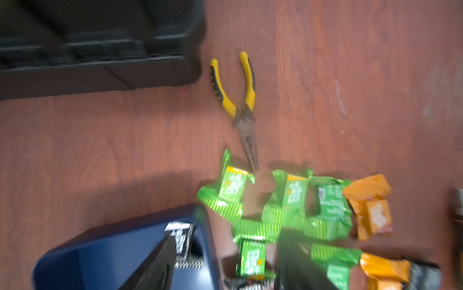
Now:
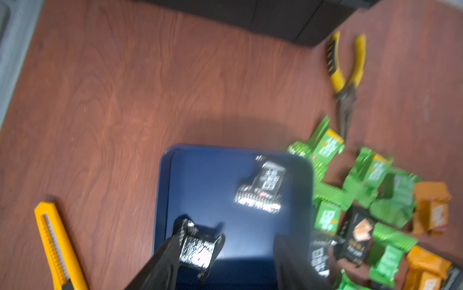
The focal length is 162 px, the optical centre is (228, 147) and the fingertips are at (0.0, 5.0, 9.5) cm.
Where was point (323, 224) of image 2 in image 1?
[249, 268]
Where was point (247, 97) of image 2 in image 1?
[141, 155]
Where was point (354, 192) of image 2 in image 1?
[278, 220]
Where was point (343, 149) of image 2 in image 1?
[254, 178]
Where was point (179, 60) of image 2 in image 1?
[60, 143]
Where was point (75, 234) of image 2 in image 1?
out of view
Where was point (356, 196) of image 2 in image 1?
[282, 222]
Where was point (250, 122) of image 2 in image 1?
[150, 180]
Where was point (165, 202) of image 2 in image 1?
out of view
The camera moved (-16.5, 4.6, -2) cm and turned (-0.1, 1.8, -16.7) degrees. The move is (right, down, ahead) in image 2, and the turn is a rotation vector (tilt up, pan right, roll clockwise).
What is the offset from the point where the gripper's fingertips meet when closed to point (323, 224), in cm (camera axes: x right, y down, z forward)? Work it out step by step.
Same point in image 1: (249, 268)
Lens distortion: small
With the camera's turn undone = (249, 268) rotated by (0.1, -1.8, 16.7) degrees = (208, 268)
Disparity in x = 208 - 323 = -115 px
Pixels from centre = 208 - 228 = -20 px
Depth = (focal length * move right - pixels from centre * move ahead) / disparity = (162 * (-16.5) - (-20) * (-2)) / (-115) = (-2673 - 40) / (-115) = -2713 / (-115) = 23.6 cm
Right of the camera ~ 13.9 cm
Down from the camera ~ 10.5 cm
From the fingertips = (right, down, depth) - fingertips = (13.9, 10.5, 23.6) - (0.0, 5.0, 9.5) = (13.9, 5.5, 14.1) cm
Between the fingers? no
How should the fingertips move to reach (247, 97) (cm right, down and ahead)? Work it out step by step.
Same point in image 1: (141, 155)
Lens distortion: small
With the camera's turn undone = (141, 155) rotated by (0.1, -1.8, 16.7) degrees = (136, 128)
Disparity in x = 136 - 247 = -111 px
Pixels from centre = 136 - 228 = -92 px
Depth = (focal length * move right - pixels from centre * move ahead) / disparity = (162 * (-16.5) - (-92) * (-2)) / (-111) = (-2673 - 184) / (-111) = -2857 / (-111) = 25.7 cm
Right of the camera ~ 2.9 cm
Down from the camera ~ -7.5 cm
From the fingertips = (right, down, depth) - fingertips = (2.9, -7.5, 25.7) - (0.0, 5.0, 9.5) = (2.9, -12.5, 16.2) cm
Between the fingers? no
